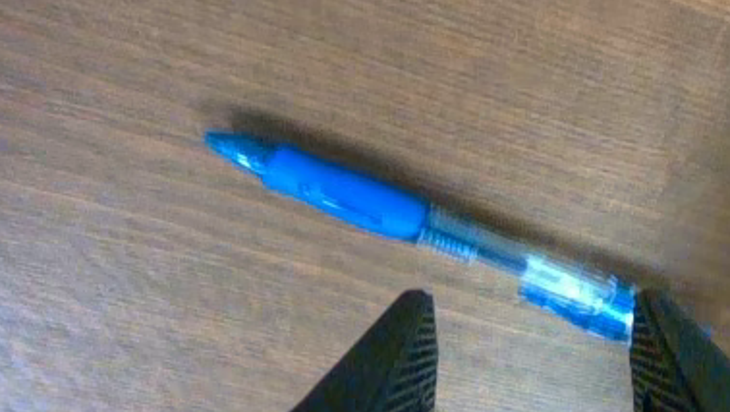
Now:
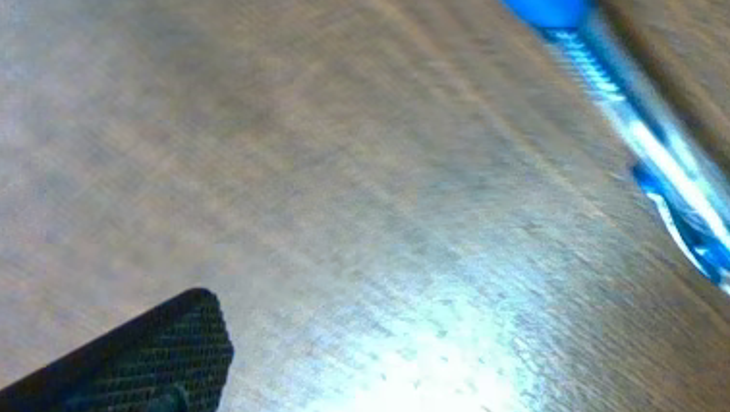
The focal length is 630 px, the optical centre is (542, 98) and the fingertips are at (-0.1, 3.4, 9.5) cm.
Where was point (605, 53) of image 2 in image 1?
[454, 232]
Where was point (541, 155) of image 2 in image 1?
[456, 311]
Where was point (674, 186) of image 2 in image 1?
[552, 291]
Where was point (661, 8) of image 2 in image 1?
[482, 183]
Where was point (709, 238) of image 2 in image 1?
[593, 314]
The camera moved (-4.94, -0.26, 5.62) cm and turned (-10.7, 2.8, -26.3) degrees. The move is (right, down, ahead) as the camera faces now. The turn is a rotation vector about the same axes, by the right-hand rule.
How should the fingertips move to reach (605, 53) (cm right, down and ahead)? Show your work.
Same point in image 1: (454, 232)
Lens distortion: small
With the camera's turn undone = (454, 232) rotated by (10.7, -2.8, 26.3) degrees = (401, 58)
Parallax in x = 401 - 605 = -204 px
Pixels from centre = 401 - 542 = -141 px
Depth = (focal length * move right - pixels from centre * move ahead) / parallax = (630 * (-4.94) - (-141) * 5.62) / (-204) = (-3112.2 - (-792.42)) / (-204) = -2319.78 / (-204) = 11.4 cm
Right of the camera = (x - centre x) * depth / focal length = (605 - 542) * 11.4 / 630 = 1.1 cm
Down from the camera = (y - centre y) * depth / focal length = (53 - 98) * 11.4 / 630 = -0.8 cm
Offset = (right, down, depth) - fingertips = (1.1, -0.8, 11.4) - (-0.1, 3.4, 9.5) = (1.2, -4.2, 1.9) cm
Between the fingers? no
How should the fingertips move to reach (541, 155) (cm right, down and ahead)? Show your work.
Same point in image 1: (456, 311)
Lens distortion: small
With the camera's turn undone = (456, 311) rotated by (10.7, -2.8, 26.3) degrees = (372, 127)
Parallax in x = 372 - 541 = -169 px
Pixels from centre = 372 - 542 = -170 px
Depth = (focal length * move right - pixels from centre * move ahead) / parallax = (630 * (-4.94) - (-170) * 5.62) / (-169) = (-3112.2 - (-955.4)) / (-169) = -2156.8 / (-169) = 12.8 cm
Right of the camera = (x - centre x) * depth / focal length = (541 - 542) * 12.8 / 630 = 0.0 cm
Down from the camera = (y - centre y) * depth / focal length = (155 - 98) * 12.8 / 630 = 1.2 cm
Offset = (right, down, depth) - fingertips = (0.0, 1.2, 12.8) - (-0.1, 3.4, 9.5) = (0.1, -2.2, 3.3) cm
Between the fingers? no
